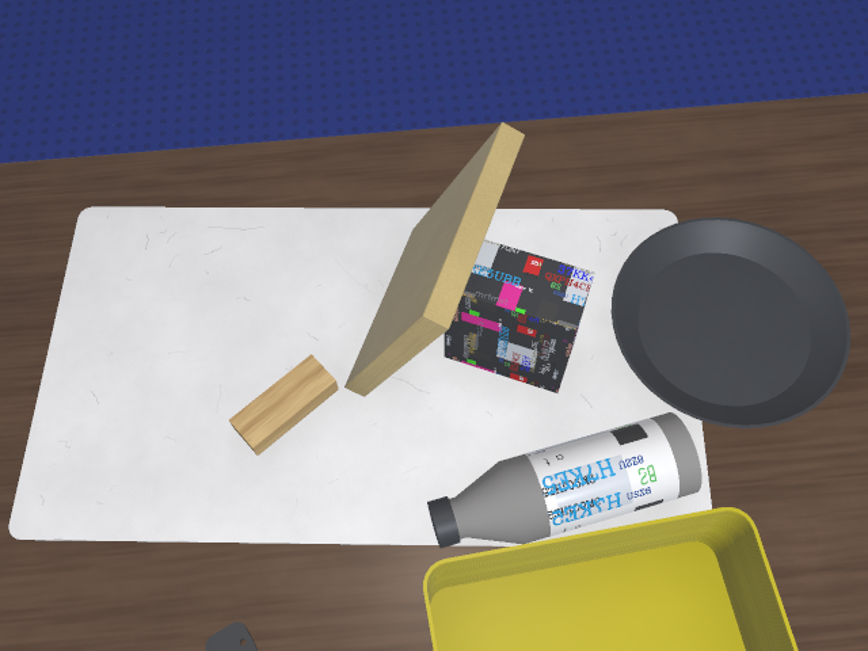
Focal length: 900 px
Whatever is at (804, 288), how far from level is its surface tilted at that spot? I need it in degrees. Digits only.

37

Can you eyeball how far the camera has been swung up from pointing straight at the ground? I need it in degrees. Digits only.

26

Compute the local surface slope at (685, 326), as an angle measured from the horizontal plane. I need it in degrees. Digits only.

0

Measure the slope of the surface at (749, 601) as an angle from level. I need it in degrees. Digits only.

90

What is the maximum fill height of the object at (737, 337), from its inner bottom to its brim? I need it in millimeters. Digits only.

15

